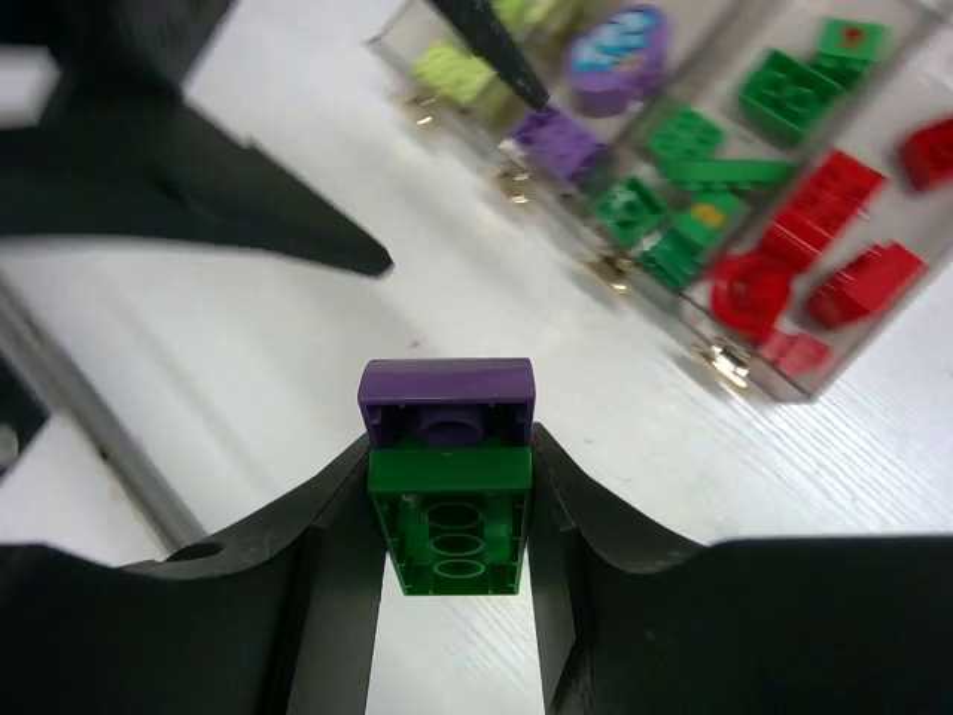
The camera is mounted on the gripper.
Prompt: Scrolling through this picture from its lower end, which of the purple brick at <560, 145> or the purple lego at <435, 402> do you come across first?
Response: the purple lego

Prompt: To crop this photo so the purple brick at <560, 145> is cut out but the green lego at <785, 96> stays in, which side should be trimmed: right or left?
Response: left

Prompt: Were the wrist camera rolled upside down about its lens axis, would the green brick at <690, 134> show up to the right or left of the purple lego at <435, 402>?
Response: left

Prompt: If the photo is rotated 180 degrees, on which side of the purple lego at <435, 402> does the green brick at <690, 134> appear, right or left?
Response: left

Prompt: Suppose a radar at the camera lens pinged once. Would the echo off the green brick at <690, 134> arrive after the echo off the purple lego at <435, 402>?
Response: yes

